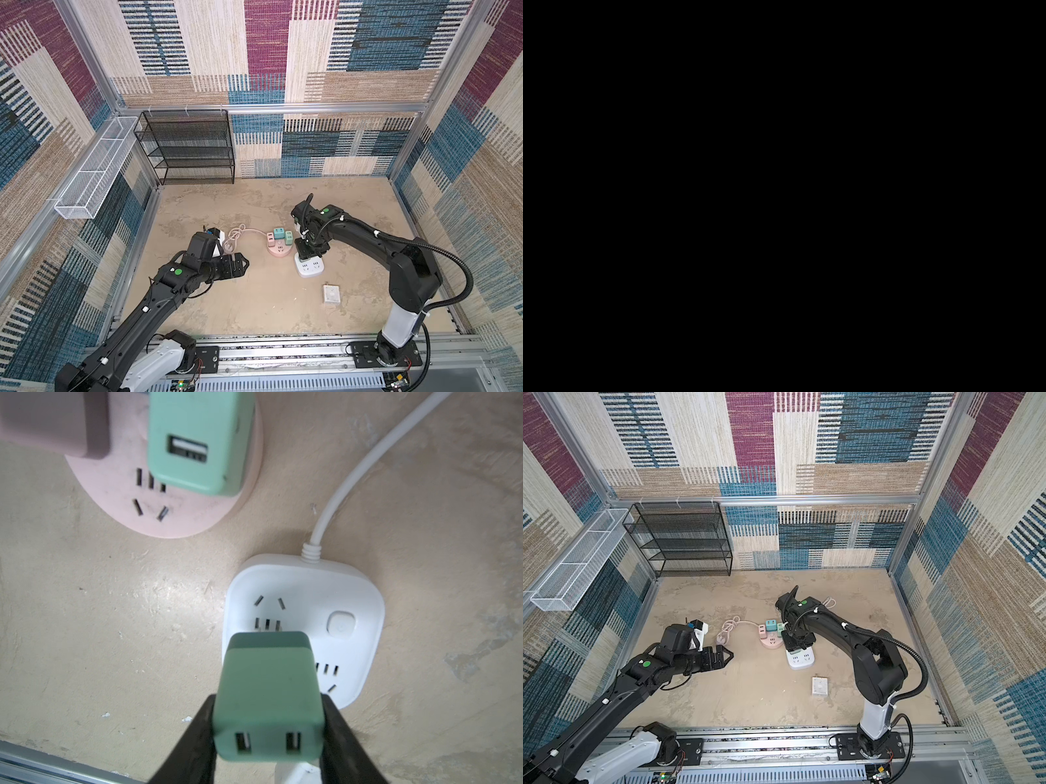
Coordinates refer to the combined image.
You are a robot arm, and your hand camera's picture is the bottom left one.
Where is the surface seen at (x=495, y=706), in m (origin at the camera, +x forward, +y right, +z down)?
(0.180, 0.196, 0.092)

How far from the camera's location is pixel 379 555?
0.14 meters

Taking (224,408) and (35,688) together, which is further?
(35,688)

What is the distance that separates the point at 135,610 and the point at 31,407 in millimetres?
126

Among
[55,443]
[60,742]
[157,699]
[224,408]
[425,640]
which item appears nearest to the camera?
[224,408]

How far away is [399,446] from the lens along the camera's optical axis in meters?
0.12

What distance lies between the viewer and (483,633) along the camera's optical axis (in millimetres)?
158

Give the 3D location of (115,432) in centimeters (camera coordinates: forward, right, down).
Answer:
(10.9, -7.1, -7.1)

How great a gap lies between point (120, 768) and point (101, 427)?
0.30 m

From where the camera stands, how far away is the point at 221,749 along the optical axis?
3.09 inches

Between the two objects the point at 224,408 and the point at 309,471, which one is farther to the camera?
the point at 309,471

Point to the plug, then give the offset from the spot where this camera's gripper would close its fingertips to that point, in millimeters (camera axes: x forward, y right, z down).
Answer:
(268, 690), offset (-12, 1, -14)

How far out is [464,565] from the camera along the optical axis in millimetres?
143

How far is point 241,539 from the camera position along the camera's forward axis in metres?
0.15

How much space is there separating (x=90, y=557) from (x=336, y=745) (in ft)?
0.62

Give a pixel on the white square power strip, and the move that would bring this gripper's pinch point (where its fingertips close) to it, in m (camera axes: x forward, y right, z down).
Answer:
[341, 602], offset (0.032, 0.044, -0.042)

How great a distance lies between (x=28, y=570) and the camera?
6.80 inches

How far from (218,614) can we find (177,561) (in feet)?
0.15

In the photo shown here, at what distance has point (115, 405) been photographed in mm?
105
